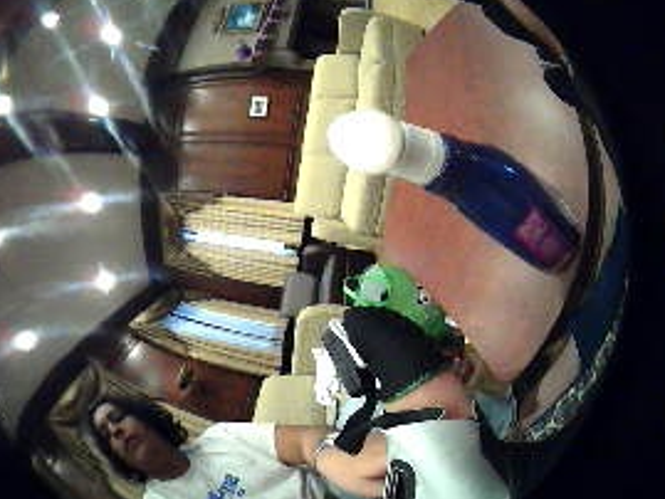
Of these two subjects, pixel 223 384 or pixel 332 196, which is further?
pixel 223 384

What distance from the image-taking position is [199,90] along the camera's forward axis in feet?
7.690

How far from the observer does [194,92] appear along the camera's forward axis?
2.343 meters

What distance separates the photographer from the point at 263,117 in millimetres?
2697

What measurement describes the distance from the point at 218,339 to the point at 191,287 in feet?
5.470

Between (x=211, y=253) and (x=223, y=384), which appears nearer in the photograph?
(x=223, y=384)

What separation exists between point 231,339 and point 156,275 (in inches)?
101.58

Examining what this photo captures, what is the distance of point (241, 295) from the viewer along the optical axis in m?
3.736

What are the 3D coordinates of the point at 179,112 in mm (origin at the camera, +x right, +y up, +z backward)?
(-2875, 2758, -2433)

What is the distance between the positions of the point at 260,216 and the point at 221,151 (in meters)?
1.426

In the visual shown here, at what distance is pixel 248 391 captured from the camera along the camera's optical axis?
226.1 cm

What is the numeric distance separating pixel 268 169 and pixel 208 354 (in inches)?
131.97

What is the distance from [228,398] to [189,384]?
2.151 feet

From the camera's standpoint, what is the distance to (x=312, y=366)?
107.8 centimetres

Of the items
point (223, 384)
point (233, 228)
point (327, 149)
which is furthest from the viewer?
point (233, 228)

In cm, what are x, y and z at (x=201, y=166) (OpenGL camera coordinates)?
(-239.9, 158.8, -287.4)

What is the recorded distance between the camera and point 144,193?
2786 mm

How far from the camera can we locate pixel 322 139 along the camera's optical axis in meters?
1.470

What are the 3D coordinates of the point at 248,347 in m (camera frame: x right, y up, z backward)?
(-1.399, -1.711, -2.864)

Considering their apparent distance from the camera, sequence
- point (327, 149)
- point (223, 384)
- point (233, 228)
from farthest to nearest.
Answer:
point (233, 228) → point (223, 384) → point (327, 149)

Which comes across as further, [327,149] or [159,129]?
[159,129]

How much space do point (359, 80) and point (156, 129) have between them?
410.1 centimetres

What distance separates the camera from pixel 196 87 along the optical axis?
231.2 centimetres
